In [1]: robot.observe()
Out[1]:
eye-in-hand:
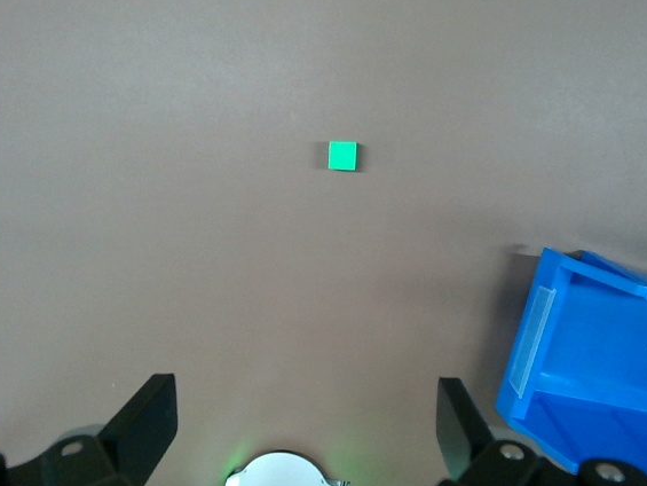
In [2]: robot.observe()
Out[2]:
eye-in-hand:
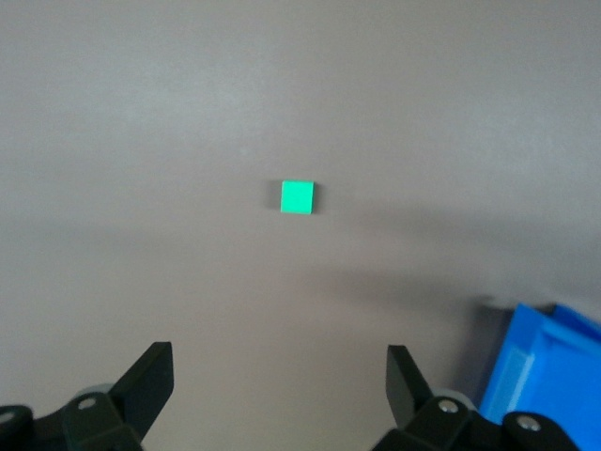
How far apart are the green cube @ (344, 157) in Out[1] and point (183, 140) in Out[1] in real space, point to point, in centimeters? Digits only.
21.3
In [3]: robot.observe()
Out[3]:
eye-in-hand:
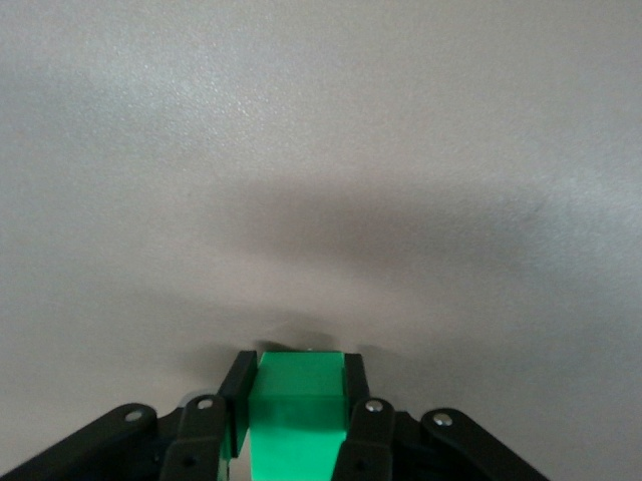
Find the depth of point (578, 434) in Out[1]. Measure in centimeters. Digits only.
54.5
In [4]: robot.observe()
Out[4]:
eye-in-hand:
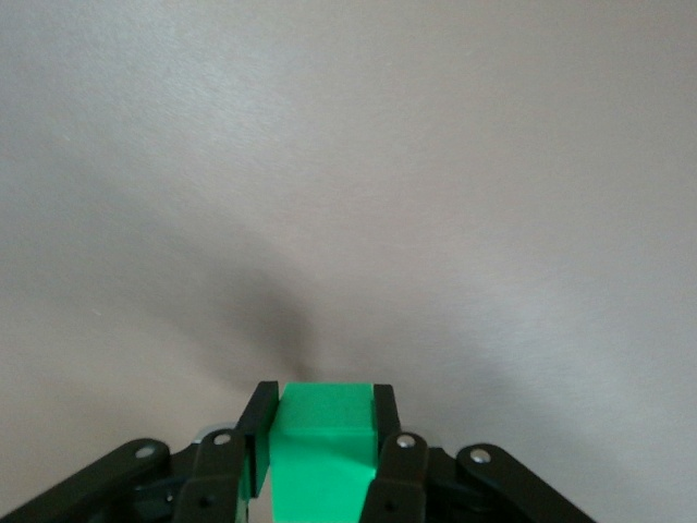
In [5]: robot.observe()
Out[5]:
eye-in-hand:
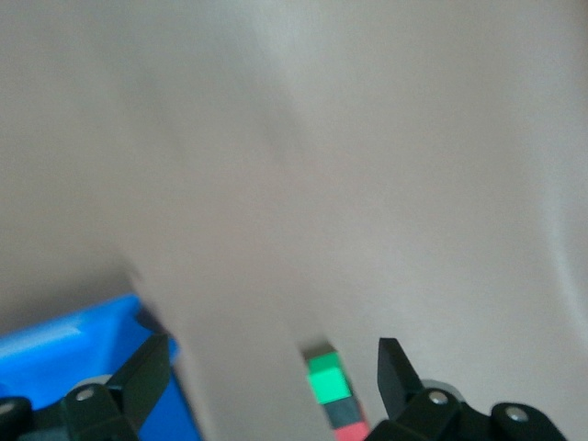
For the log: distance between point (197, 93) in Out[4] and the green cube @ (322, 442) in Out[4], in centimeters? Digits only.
15.5
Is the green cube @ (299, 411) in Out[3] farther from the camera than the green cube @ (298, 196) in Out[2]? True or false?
false
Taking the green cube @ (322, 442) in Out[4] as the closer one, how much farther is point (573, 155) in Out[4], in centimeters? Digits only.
6.2
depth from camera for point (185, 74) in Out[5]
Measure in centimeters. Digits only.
33.1
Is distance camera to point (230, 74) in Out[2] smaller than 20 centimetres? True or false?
false
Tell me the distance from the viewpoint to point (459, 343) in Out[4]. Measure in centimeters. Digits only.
20.7
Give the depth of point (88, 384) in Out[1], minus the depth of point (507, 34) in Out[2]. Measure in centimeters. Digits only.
30.6
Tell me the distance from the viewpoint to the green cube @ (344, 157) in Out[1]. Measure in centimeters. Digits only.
55.3
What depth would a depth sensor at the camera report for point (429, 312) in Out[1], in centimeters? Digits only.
60.7
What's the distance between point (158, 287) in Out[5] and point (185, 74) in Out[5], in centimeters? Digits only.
21.1
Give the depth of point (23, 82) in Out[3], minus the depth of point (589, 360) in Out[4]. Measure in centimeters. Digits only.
-6.9
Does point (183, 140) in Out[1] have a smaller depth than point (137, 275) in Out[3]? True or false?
false
